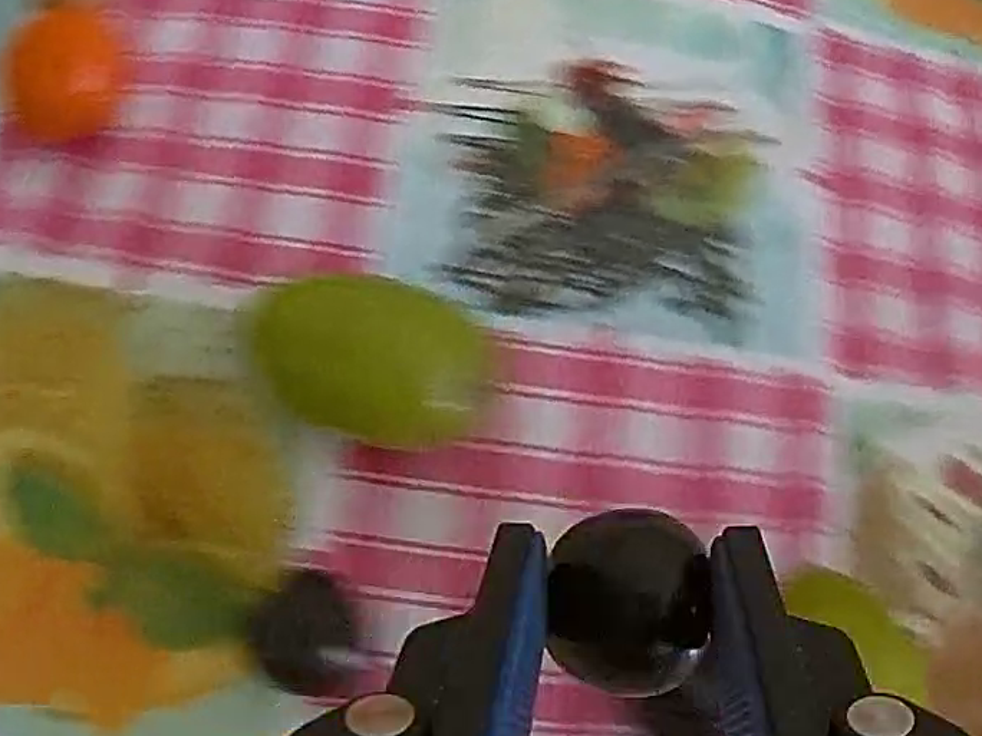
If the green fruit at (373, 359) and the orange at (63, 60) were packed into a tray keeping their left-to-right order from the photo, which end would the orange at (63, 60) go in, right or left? Left.
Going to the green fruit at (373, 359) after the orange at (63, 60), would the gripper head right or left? Right.
